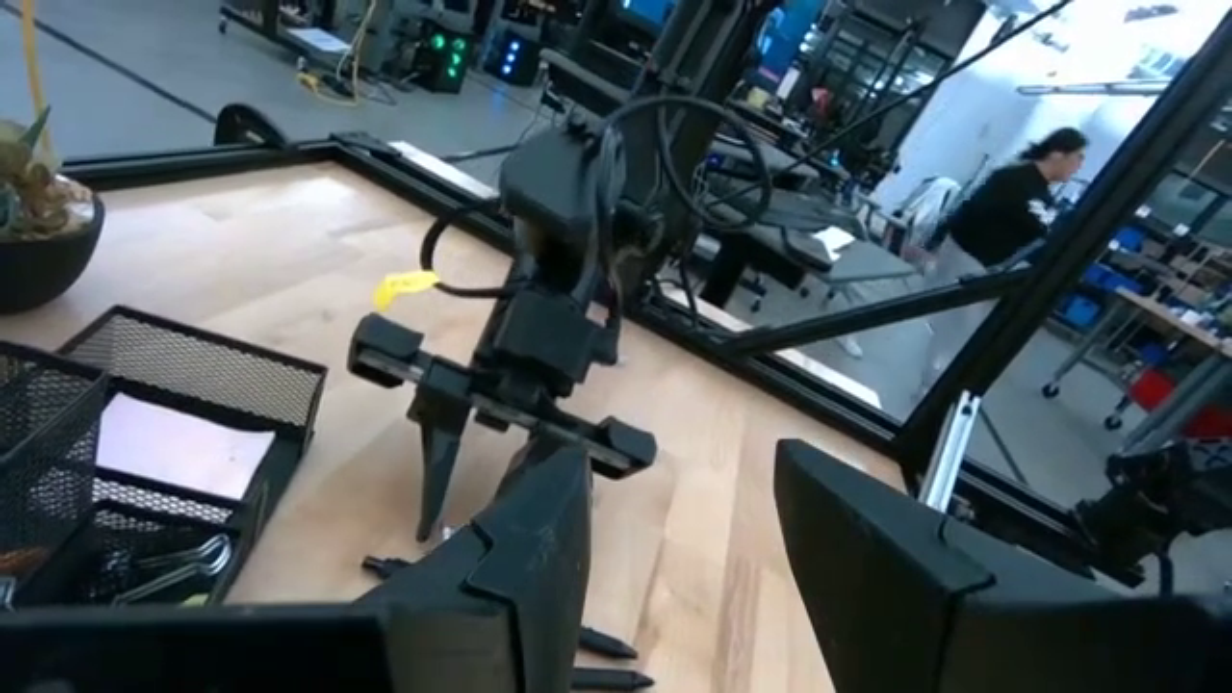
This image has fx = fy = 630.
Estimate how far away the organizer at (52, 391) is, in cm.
22.2
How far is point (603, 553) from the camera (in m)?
0.382
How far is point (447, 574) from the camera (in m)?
0.063
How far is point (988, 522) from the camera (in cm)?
67.8
